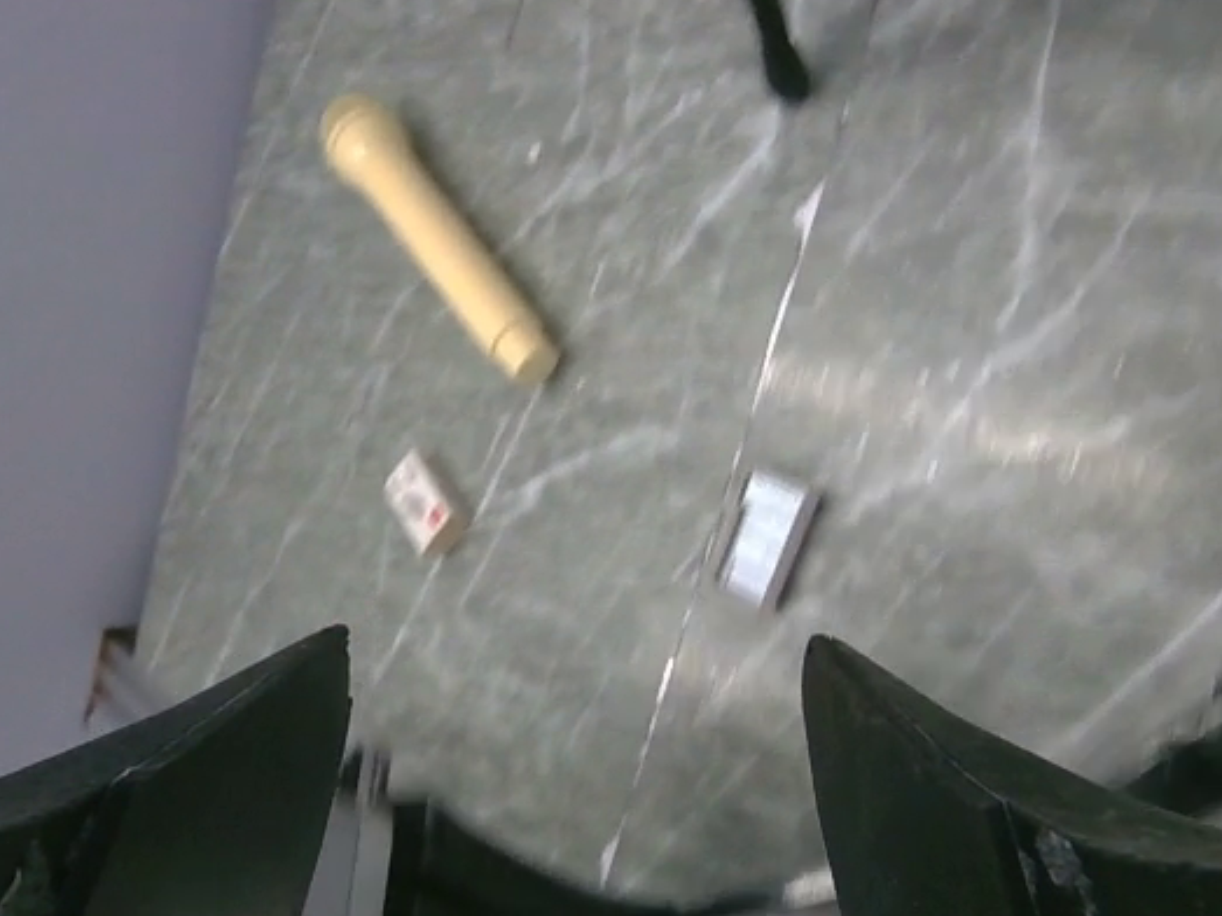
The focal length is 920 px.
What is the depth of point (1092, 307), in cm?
31.2
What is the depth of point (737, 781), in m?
0.389
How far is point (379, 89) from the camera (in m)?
0.585
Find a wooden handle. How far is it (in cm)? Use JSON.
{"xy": [368, 148], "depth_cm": 52.0}
